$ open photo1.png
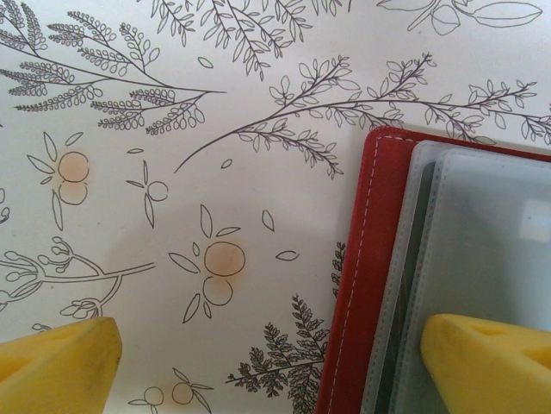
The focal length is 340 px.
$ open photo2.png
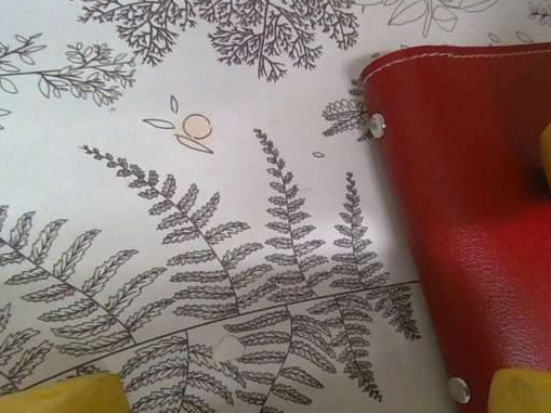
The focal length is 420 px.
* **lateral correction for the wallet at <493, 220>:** right
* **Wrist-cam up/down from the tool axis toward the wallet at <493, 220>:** up
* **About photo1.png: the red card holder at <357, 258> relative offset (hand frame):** 21 millimeters to the right; 16 millimeters up; 12 millimeters forward
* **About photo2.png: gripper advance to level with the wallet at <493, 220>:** 29 millimeters
